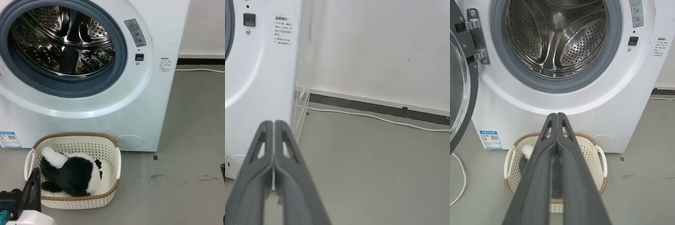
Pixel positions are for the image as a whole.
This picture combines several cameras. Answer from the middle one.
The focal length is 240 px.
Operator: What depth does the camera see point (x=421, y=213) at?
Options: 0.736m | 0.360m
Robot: 0.736m
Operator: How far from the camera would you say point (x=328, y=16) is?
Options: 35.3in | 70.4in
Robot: 35.3in
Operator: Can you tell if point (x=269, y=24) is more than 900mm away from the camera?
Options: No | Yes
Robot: No
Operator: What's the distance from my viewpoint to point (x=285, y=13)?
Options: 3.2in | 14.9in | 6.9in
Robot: 14.9in
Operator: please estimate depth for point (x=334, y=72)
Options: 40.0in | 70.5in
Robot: 40.0in
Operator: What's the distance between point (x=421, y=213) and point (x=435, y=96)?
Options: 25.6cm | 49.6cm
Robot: 49.6cm
